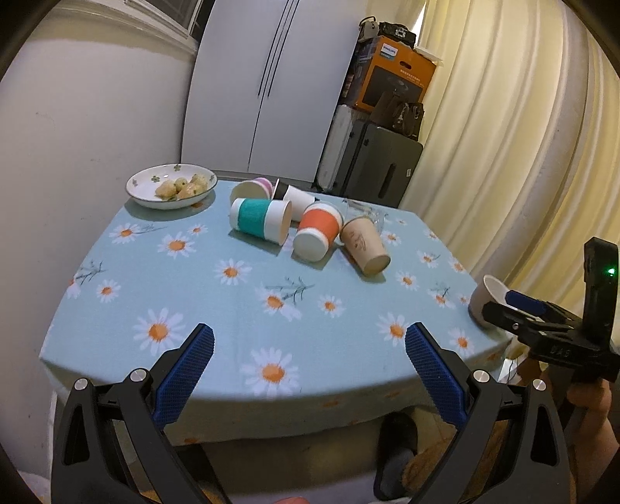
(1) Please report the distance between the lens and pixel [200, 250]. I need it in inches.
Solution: around 13.4 inches
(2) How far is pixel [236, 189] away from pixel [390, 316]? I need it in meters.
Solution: around 0.339 meters
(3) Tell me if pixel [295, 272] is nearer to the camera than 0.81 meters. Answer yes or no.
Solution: yes
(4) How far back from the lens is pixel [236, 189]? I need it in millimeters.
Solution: around 407 millimeters
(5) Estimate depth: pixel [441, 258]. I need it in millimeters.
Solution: around 543 millimeters
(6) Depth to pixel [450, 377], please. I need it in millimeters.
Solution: around 67 millimeters
